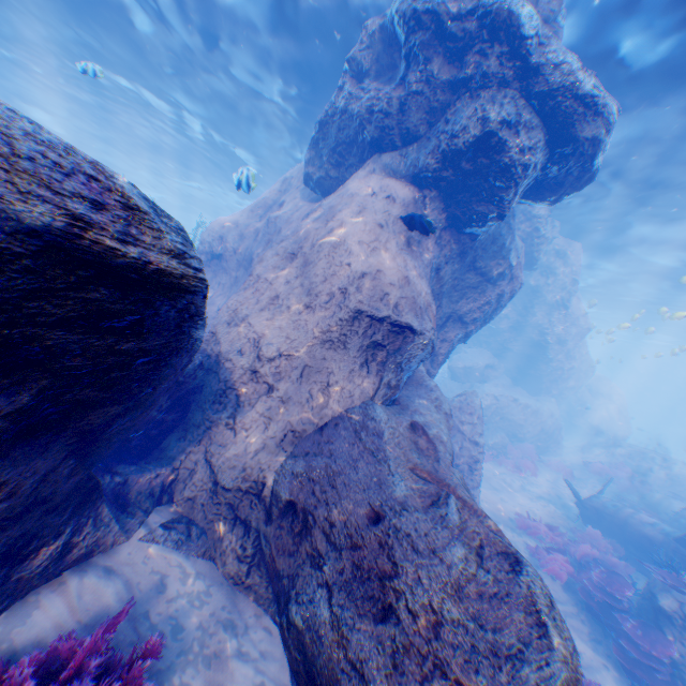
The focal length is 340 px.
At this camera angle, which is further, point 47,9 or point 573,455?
point 573,455

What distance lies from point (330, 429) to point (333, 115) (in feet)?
25.6

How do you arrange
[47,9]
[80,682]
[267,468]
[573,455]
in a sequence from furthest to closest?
[573,455] > [47,9] > [267,468] > [80,682]

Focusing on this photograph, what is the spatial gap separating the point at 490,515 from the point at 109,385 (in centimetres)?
1367

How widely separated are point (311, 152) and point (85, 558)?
995 cm

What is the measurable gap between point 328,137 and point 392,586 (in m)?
9.68

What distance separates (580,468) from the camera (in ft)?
66.5

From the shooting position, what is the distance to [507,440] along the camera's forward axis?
18.7 m

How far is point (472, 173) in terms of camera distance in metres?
7.13

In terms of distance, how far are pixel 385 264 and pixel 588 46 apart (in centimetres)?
789

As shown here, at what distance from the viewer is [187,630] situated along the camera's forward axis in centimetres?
382

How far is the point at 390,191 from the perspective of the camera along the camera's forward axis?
753 cm

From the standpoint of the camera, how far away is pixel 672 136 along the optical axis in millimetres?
10344

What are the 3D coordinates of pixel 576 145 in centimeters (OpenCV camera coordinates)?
(450, -382, 662)

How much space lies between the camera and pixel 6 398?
2.33m

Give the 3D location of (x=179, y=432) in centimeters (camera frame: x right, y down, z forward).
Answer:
(-277, 152, 582)

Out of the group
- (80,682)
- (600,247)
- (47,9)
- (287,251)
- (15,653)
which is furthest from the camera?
(600,247)

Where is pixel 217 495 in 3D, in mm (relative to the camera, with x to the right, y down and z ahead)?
(-1865, 2261, 5078)

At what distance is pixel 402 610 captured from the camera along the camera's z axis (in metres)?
3.14

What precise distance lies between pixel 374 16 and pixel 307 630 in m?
12.8

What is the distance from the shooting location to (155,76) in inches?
574

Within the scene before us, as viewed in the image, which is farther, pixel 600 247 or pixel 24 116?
pixel 600 247

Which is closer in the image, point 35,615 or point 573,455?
point 35,615
